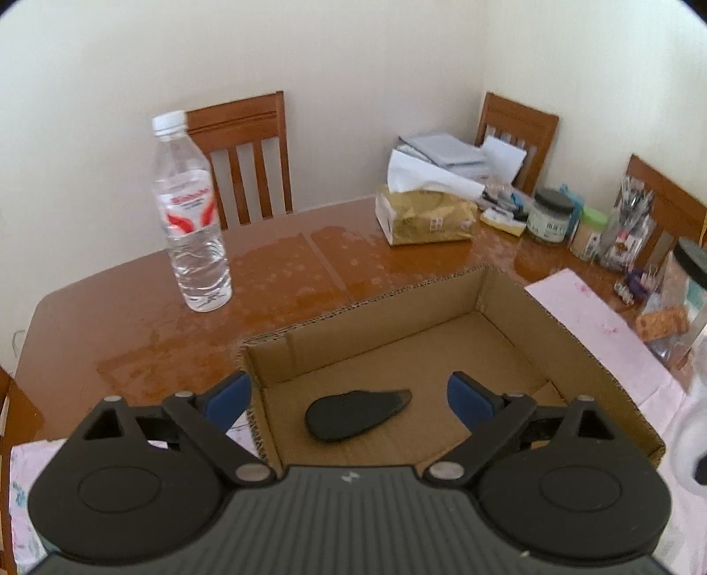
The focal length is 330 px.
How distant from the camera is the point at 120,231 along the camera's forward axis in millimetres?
922

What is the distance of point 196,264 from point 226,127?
76.5cm

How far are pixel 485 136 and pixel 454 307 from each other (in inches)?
50.24

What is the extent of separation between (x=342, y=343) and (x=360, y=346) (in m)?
0.02

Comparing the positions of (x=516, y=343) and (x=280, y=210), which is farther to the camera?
(x=280, y=210)

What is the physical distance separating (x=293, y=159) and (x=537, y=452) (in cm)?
117.6

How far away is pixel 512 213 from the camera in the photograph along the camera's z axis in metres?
0.51

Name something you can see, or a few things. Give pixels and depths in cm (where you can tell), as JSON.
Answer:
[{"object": "black lid", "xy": [354, 414], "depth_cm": 23.9}, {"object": "clear water bottle", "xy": [192, 221]}]

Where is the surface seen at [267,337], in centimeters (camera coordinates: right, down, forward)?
(-6.1, 2.9, 23.8)

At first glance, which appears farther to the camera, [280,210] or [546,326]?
[280,210]

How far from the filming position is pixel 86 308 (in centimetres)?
35.6

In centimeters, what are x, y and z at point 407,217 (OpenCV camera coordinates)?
(7.5, -10.5, 42.1)

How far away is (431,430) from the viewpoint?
9.44 inches

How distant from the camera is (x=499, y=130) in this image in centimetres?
116.3

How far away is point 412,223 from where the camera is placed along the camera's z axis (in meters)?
0.43

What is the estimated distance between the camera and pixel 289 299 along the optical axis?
372 millimetres

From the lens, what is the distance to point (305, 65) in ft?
2.91
